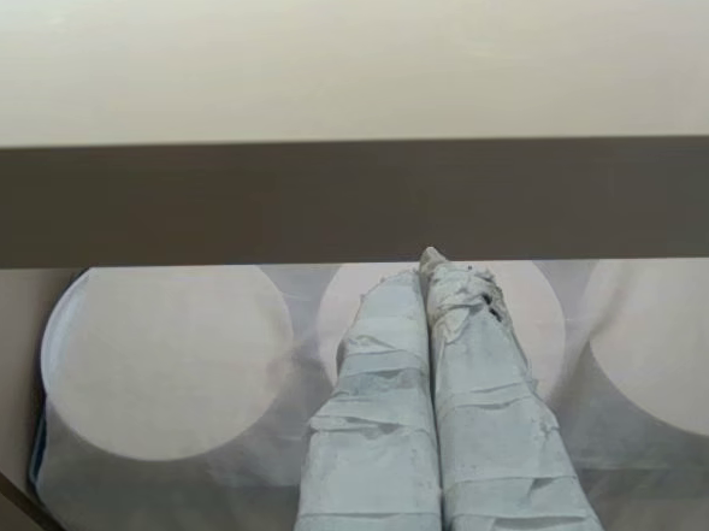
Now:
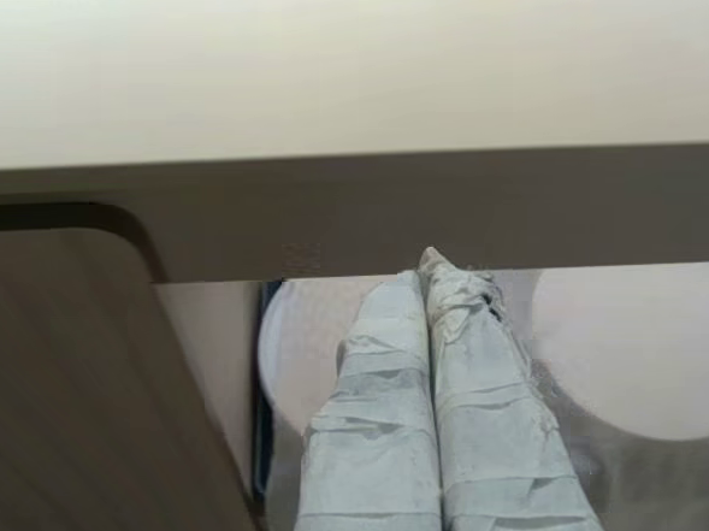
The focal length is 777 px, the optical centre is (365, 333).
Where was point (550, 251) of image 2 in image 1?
[141, 248]
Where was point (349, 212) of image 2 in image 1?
out of view
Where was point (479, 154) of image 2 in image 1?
out of view
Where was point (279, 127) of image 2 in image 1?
out of view
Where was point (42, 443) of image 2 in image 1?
out of view
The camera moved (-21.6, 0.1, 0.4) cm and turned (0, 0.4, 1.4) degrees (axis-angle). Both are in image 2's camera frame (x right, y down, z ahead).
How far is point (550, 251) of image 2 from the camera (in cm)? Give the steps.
Same point in image 1: (141, 248)
Lens distortion: small
With the camera's turn undone = (141, 248) rotated by (0, -0.4, -1.4) degrees = (133, 253)
Parallax in x = 133 - 550 = -417 px
Pixels from centre = 133 - 365 = -232 px
Depth = (focal length · move right - pixels from centre · move ahead) / parallax = (777 · (-21.6) - (-232) · 0.4) / (-417) = (-16783.2 - (-92.8)) / (-417) = -16690.4 / (-417) = 40.0 cm
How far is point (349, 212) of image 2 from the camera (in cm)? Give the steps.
Same point in image 1: out of view, so can't triangulate
Estimated depth ≈ 35.5 cm
